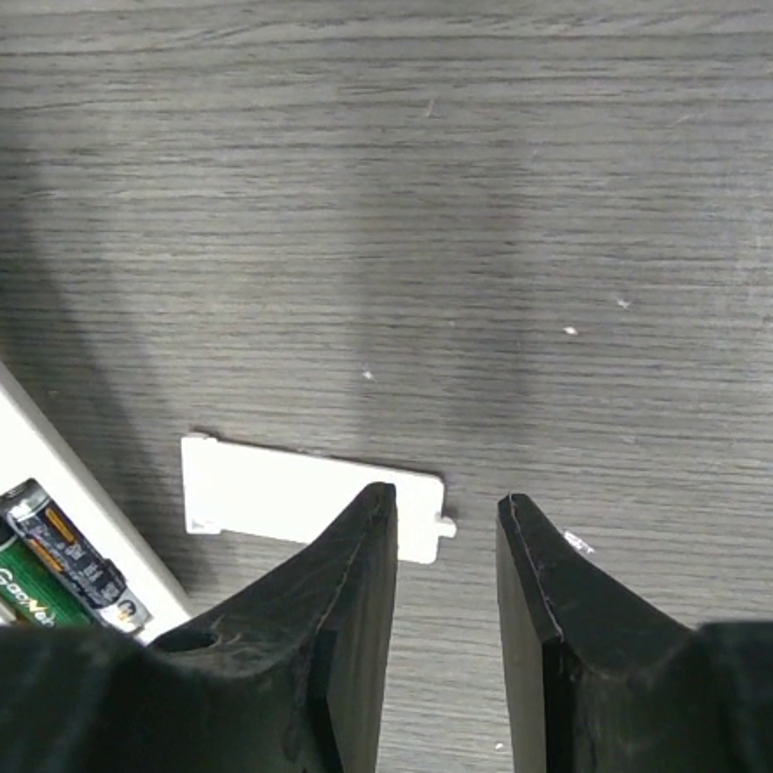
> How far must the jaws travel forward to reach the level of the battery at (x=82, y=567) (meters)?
approx. 0.007 m
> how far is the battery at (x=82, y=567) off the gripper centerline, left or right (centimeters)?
9.0 cm to the left
